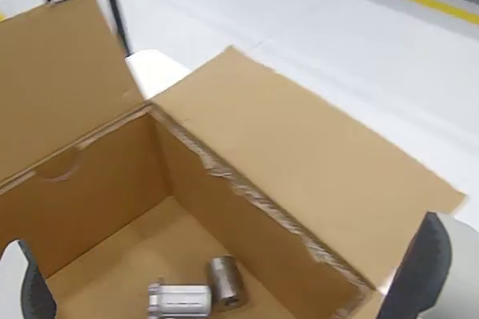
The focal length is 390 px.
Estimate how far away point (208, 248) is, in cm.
47.9
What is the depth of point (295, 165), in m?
0.35
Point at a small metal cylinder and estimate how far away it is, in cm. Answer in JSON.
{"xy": [223, 273], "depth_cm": 42.9}
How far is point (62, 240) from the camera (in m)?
0.45
